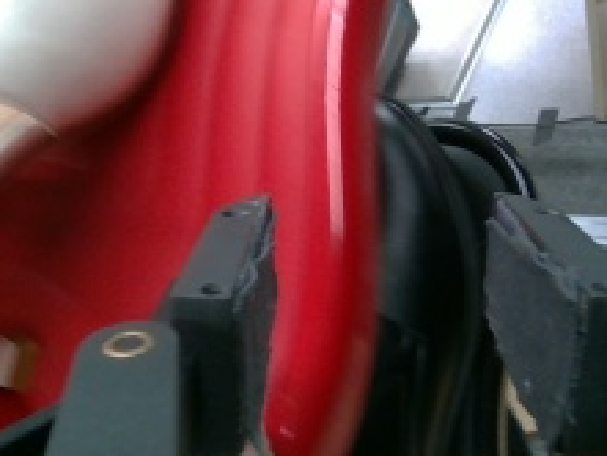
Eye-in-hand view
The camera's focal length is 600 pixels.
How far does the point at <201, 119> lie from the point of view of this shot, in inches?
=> 7.2 in.
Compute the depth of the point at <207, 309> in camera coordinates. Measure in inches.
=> 2.8 in.
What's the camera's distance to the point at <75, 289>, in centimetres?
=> 19.2 cm.
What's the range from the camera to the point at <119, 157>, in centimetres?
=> 19.4 cm.
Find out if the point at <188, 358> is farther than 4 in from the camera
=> No.
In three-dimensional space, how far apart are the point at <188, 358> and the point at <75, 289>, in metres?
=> 0.133 m.
